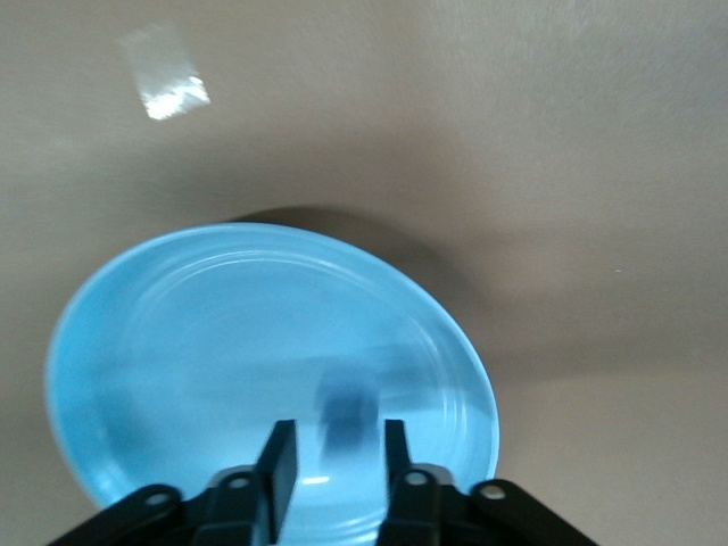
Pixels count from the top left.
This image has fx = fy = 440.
Operator: The blue plate at 221,330 — left of the gripper or not? (yes/no)
Robot: Yes.
Operator: Given the wrist camera frame, should the end effector be moved up or down to point directly at the blue plate at 221,330?
Robot: Up.
